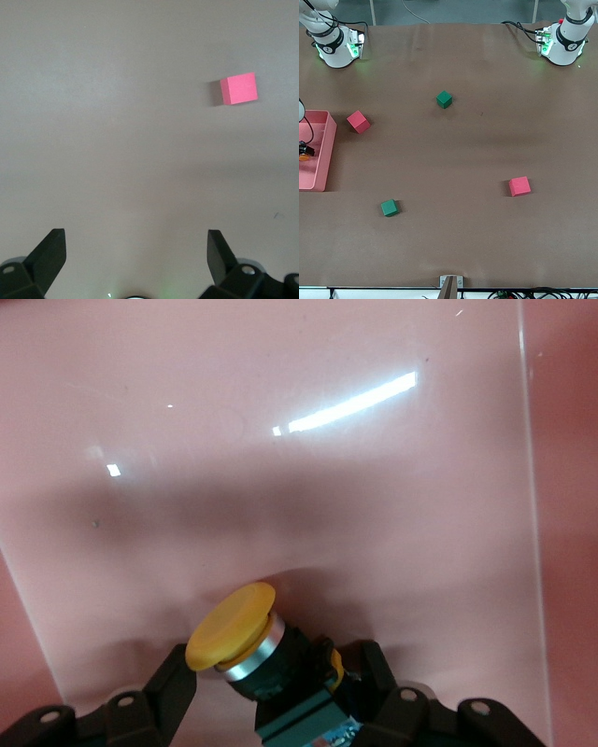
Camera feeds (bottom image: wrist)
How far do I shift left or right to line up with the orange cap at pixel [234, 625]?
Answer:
Left 12 mm
